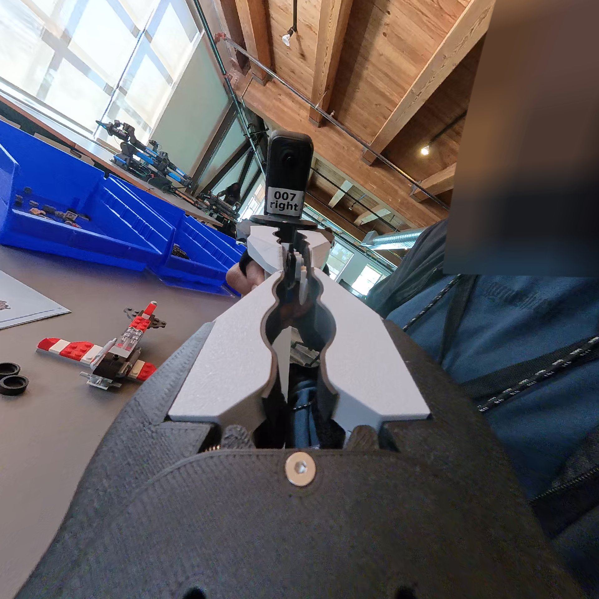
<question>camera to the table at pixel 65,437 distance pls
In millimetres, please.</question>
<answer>roughly 173 mm</answer>
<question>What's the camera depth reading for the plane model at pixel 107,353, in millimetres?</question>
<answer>roughly 228 mm</answer>
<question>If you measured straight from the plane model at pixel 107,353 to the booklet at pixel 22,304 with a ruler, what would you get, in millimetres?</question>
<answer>roughly 109 mm</answer>
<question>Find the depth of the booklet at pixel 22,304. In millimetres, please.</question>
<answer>roughly 248 mm</answer>
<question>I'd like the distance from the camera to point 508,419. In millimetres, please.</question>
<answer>roughly 185 mm</answer>
